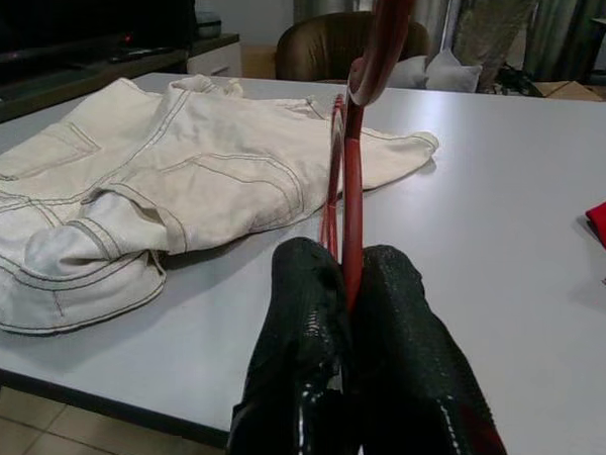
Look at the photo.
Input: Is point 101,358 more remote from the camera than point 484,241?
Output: No
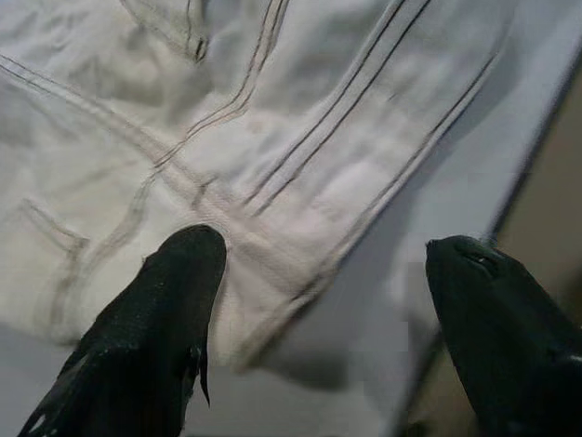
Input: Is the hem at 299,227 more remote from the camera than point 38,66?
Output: No
